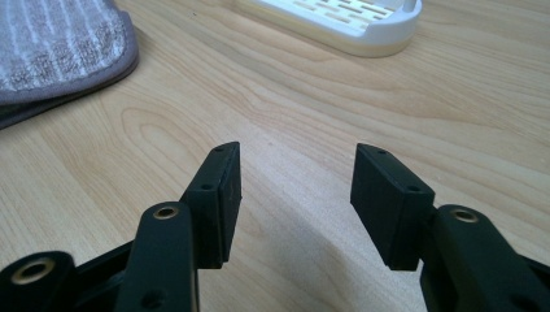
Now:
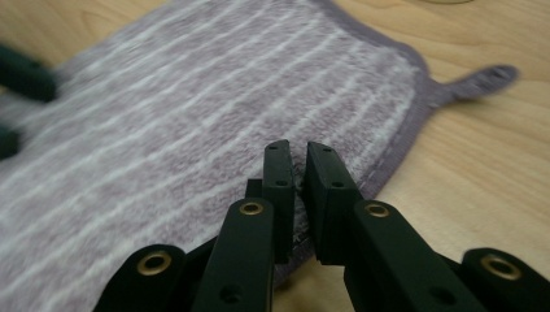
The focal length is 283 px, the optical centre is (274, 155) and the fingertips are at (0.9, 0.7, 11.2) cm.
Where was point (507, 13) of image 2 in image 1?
[417, 65]
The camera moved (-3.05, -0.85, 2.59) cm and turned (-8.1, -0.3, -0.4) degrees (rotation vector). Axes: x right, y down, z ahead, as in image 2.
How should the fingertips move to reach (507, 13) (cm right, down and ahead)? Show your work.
In image 1: (417, 65)
Lens distortion: small
Corrected for the turn = (417, 65) rotated by (8.1, 0.3, 0.4) degrees = (428, 19)
Shift in x = 428 - 507 = -79 px
Pixels from centre = 428 - 274 = 154 px
Depth = (focal length * move right - pixels from centre * move ahead) / shift = (283 * (-3.05) - 154 * 2.59) / (-79) = (-863.15 - 398.86) / (-79) = -1262.01 / (-79) = 16.0 cm
Right of the camera = (x - centre x) * depth / focal length = (507 - 274) * 16.0 / 283 = 13.2 cm
Down from the camera = (y - centre y) * depth / focal length = (13 - 155) * 16.0 / 283 = -8.0 cm
From the fingertips = (right, down, depth) - fingertips = (13.2, -8.0, 16.0) - (0.9, 0.7, 11.2) = (12.3, -8.7, 4.8) cm
If I closed now, would that point be between the fingertips? no
